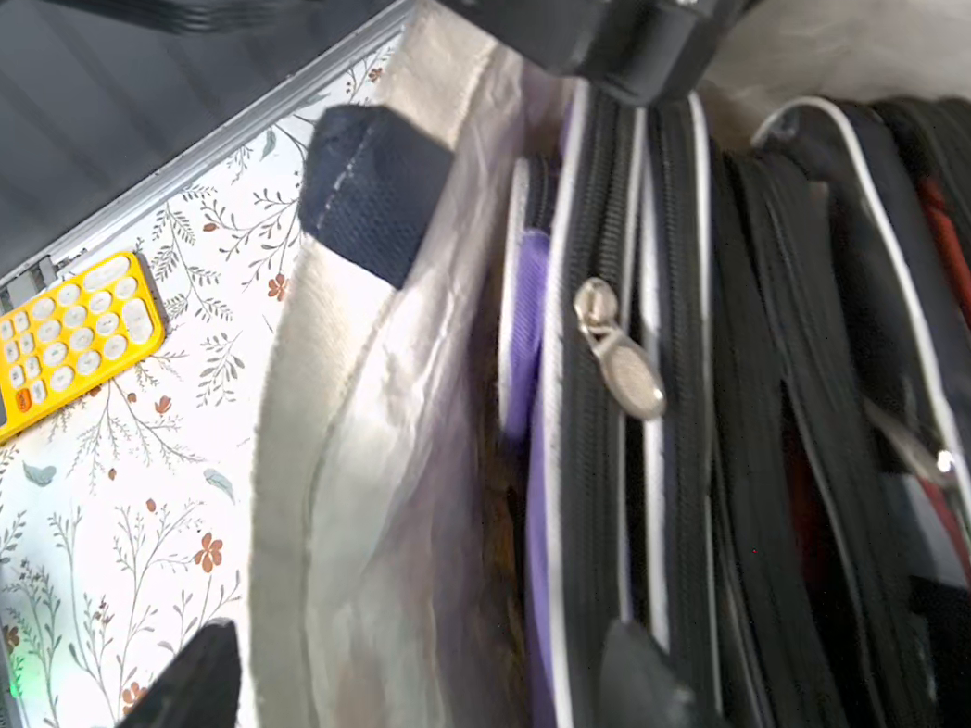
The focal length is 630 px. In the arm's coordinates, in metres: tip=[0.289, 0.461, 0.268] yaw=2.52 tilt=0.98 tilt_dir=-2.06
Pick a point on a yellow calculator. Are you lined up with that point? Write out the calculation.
Yellow calculator: pixel (59, 348)
Spot straight below the gripper: (525, 670)
Gap right in the picture: about -0.301 m
Gap up in the picture: about 0.176 m
Picture right, in the arm's axes = (cos(yaw), sin(yaw)) = (cos(2.52), sin(2.52)) = (-0.813, 0.582)
Picture up, in the arm's axes = (-sin(yaw), cos(yaw)) = (-0.582, -0.813)
Move = gap right * picture right + gap up * picture up = -0.301 * (-0.813, 0.582) + 0.176 * (-0.582, -0.813) = (0.142, -0.318) m
Target = tip + move = (0.289, 0.461) + (0.142, -0.318) = (0.431, 0.143) m
Distance to move = sqrt(0.142^2 + (-0.318)^2) = 0.348 m
Lined up (within 0.02 m)? 0.348 >= 0.02, so no
